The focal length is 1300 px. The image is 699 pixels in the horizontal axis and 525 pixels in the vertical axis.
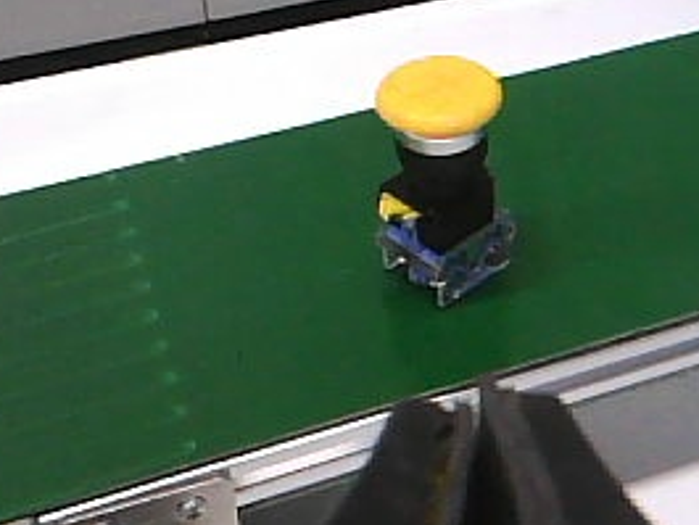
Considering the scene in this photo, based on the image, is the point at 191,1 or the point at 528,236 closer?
the point at 528,236

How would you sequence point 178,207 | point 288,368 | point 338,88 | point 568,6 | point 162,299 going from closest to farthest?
point 288,368 → point 162,299 → point 178,207 → point 338,88 → point 568,6

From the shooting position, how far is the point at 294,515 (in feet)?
1.31

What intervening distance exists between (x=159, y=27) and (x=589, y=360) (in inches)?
14.08

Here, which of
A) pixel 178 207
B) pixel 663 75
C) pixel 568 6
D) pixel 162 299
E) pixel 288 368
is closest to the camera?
pixel 288 368

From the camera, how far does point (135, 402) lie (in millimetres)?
397

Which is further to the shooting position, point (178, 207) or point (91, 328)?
point (178, 207)

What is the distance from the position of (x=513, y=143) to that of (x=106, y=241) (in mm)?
149

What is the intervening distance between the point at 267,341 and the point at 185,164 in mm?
101

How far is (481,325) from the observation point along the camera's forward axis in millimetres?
408

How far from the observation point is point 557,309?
41.0cm

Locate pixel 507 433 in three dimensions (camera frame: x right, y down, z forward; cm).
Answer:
(1.2, 1.3, 10.2)

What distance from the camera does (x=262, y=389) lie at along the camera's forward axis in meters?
0.40

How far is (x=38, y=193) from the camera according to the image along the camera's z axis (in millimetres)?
478

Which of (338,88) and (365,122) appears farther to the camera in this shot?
(338,88)

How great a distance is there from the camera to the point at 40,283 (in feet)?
1.45

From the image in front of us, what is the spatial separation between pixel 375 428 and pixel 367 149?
5.16 inches

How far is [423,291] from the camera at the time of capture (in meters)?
0.42

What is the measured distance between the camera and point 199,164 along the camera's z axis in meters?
0.48

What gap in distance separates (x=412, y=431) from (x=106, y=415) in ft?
0.99

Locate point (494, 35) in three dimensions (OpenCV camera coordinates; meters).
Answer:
(0.075, -0.118, 0.667)

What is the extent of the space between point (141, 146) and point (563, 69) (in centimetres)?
21.0

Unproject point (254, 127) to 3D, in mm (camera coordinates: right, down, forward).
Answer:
(-45, -64, 620)
